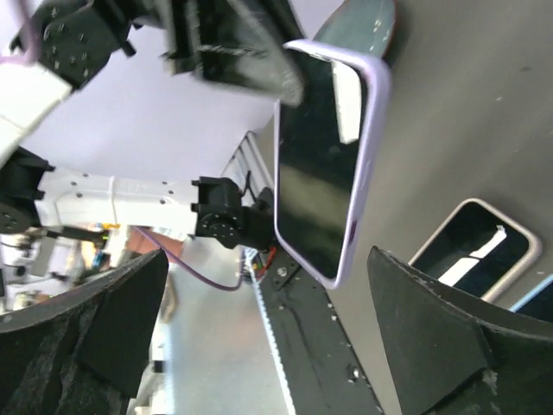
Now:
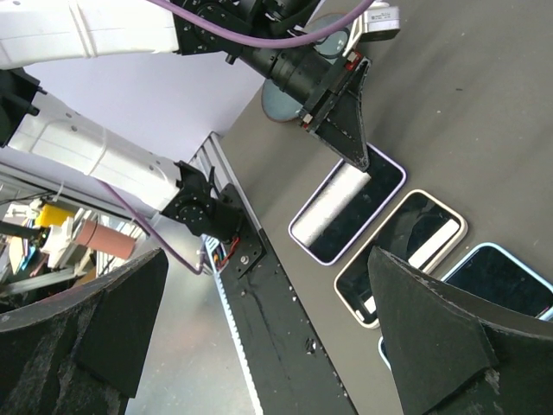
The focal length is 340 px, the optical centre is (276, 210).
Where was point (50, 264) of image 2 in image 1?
[112, 263]
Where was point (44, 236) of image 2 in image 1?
[105, 238]
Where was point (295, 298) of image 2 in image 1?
[334, 317]
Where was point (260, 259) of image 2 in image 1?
[298, 271]
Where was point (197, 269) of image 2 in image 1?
[237, 278]
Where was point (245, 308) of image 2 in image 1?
[284, 323]
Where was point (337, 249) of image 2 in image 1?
hidden
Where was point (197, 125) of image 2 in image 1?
[231, 127]
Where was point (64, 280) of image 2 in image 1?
hidden
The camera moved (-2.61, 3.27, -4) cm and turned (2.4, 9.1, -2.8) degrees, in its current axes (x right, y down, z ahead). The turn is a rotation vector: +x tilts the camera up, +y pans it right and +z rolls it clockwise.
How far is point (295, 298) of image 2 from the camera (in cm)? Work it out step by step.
Match in image 1: (334, 317)
Lens distortion: small
With the camera's turn undone = (334, 317) rotated by (-2.4, -9.1, 2.8) degrees = (274, 333)
Parallax in y = 333 − 298 = 35 px
Pixels from centre = 333 − 210 = 123 px
Depth = (focal length × move down − pixels from centre × move ahead) / parallax = (340 × 3.27 − 123 × (-4)) / 35 = (1111.8 − (-492)) / 35 = 1603.8 / 35 = 45.8 cm
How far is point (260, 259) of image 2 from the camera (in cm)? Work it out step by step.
Match in image 1: (298, 271)
Lens distortion: small
With the camera's turn undone = (298, 271) rotated by (-2.4, -9.1, 2.8) degrees = (240, 286)
Parallax in y = 286 − 259 = 27 px
Pixels from centre = 286 − 210 = 76 px
Depth = (focal length × move down − pixels from centre × move ahead) / parallax = (340 × 3.27 − 76 × (-4)) / 27 = (1111.8 − (-304)) / 27 = 1415.8 / 27 = 52.4 cm
